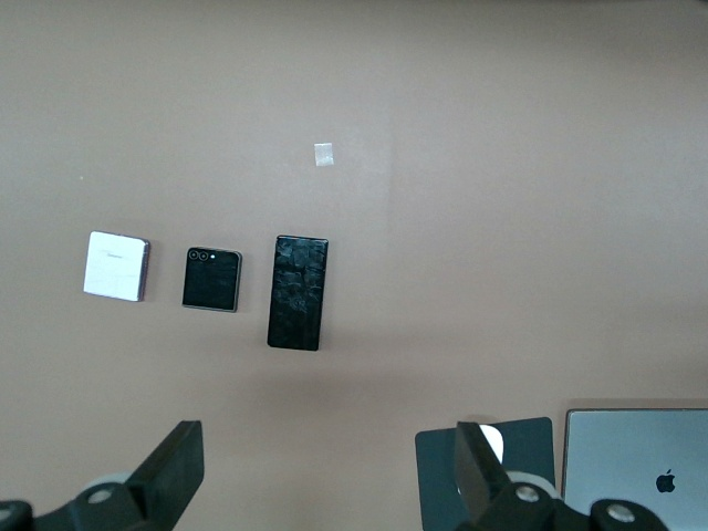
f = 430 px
the black phone at (301, 257) target offset from the fingertips: 68 mm left, then 43 mm up, then 433 mm forward
